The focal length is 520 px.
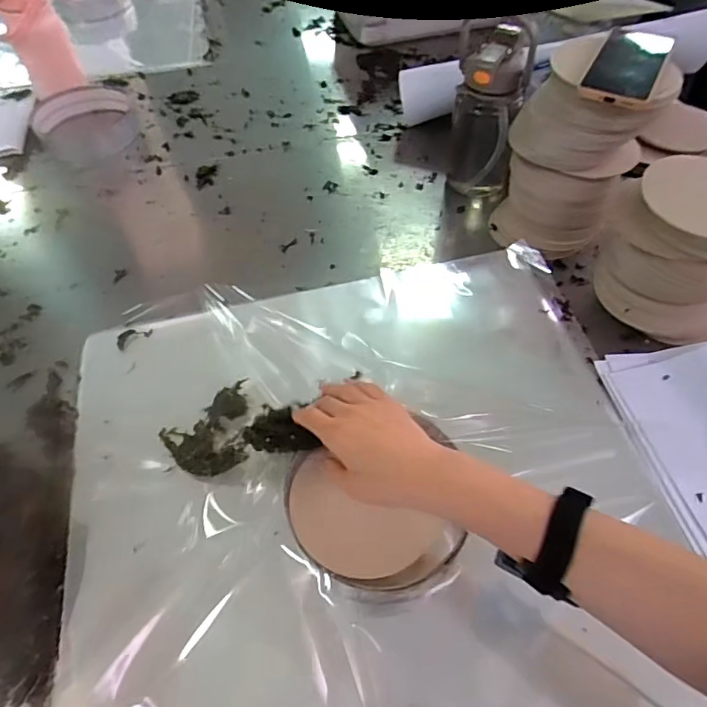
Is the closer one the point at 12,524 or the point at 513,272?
the point at 12,524

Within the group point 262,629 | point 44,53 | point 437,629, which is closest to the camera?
point 262,629

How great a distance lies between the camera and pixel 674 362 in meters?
0.61

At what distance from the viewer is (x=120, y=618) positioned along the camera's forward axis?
0.47 meters

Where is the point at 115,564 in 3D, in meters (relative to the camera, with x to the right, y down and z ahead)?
(-0.229, 0.203, 0.499)

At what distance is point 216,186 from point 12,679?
2.297ft

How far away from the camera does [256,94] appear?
40.70 inches

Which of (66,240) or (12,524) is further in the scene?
(66,240)

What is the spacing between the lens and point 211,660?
444 millimetres

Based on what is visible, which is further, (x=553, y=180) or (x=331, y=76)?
(x=331, y=76)

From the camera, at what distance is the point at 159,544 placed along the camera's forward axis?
0.50 meters

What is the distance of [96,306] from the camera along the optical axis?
0.70m

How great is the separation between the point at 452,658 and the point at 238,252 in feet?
1.90

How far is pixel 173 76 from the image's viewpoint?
1.08 m

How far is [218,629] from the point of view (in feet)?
1.48

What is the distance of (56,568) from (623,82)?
0.78 meters

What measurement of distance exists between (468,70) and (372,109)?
0.31 m

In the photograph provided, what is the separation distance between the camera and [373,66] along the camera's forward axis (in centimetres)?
112.0

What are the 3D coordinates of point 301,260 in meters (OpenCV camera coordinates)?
(-0.077, -0.136, 0.758)

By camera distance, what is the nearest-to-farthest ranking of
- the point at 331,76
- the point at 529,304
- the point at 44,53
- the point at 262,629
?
the point at 262,629
the point at 529,304
the point at 44,53
the point at 331,76

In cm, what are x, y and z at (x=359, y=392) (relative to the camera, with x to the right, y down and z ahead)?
(0.5, 3.7, 48.9)

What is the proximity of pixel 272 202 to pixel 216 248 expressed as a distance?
0.444ft

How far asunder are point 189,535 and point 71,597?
0.13 metres
